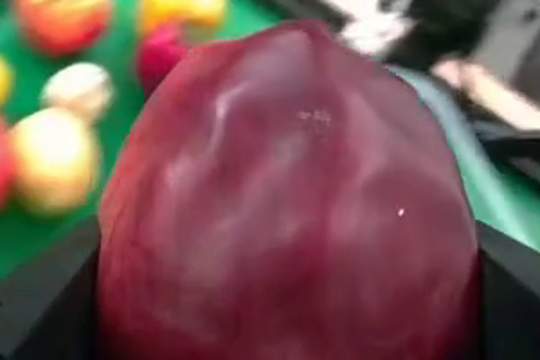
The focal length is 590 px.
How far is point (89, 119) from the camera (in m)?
0.453
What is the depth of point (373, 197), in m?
0.081
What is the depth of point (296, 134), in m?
0.084
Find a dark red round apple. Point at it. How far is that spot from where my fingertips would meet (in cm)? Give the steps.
Where the fingertips would meet: at (273, 247), depth ≈ 11.0 cm
Dark red round apple: at (290, 283), depth ≈ 7.6 cm
Forward = object depth − fingertip depth = 7.6 − 11.0 = -3.4 cm
Right of the fingertips ≈ -0.1 cm
Down from the fingertips ≈ -0.1 cm
Distance = √(forward² + right² + down²) = √((-3.4)² + (-0.1)² + (-0.1)²) = 3.4 cm
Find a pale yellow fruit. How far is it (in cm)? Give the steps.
Pixel: (54, 137)
Opposite edges: (51, 108), (64, 213)
Span in pixels = √((64 − 51)² + (213 − 108)²) = 106 px
Actual span ≈ 7.6 cm
Depth = focal length × actual span ÷ span in pixels = 590 × 7.6 ÷ 106 = 42.3 cm
